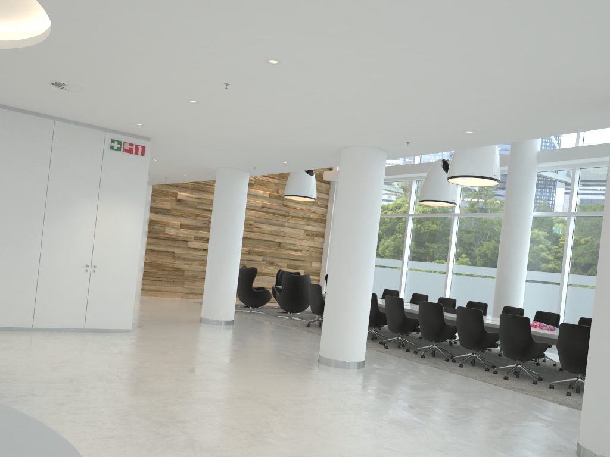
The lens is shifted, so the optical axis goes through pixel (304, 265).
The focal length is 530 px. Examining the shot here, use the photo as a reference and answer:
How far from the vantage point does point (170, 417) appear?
438 cm

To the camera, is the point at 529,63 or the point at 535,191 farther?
the point at 535,191

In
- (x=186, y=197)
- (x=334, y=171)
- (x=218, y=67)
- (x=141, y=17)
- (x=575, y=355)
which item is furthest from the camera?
(x=334, y=171)

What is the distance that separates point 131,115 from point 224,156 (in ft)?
7.72

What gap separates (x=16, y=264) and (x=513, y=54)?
677 cm

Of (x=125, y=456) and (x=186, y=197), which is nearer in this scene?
(x=125, y=456)

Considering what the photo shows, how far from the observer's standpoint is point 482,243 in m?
13.9

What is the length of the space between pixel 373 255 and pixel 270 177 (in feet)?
32.6

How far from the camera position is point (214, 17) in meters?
3.84

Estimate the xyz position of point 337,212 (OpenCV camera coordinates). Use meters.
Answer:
(0.46, -0.75, 7.51)

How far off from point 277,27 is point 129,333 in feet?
19.1

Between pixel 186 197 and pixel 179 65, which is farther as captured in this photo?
pixel 186 197

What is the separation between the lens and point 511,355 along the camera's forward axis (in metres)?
7.82

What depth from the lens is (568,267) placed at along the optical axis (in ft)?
39.5

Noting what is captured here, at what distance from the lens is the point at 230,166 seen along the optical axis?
33.6 feet

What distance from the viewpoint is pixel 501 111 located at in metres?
5.23

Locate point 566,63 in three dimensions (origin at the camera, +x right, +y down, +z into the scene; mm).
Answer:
(1966, -1516, 3967)

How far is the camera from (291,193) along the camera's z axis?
13.7m

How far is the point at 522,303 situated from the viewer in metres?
12.4

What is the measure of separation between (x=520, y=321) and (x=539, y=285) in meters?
5.50

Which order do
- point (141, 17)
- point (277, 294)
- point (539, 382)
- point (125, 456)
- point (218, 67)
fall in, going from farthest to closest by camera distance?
point (277, 294), point (539, 382), point (218, 67), point (141, 17), point (125, 456)

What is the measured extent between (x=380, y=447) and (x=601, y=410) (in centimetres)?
184

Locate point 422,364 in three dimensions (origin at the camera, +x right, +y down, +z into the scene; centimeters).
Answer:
(185, 158, 836)
